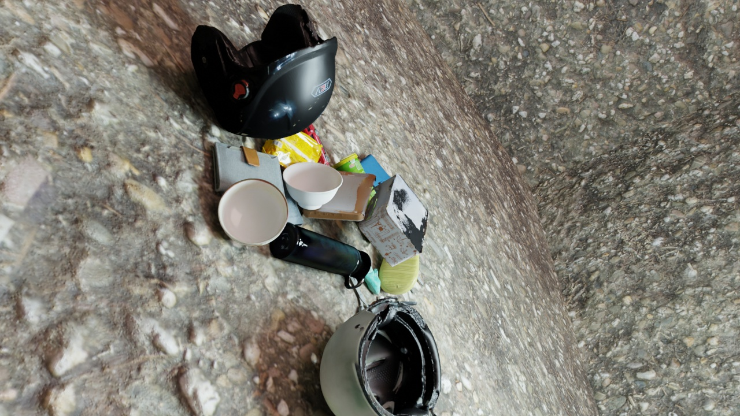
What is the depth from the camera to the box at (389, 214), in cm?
114.9
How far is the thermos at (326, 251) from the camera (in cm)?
103.0
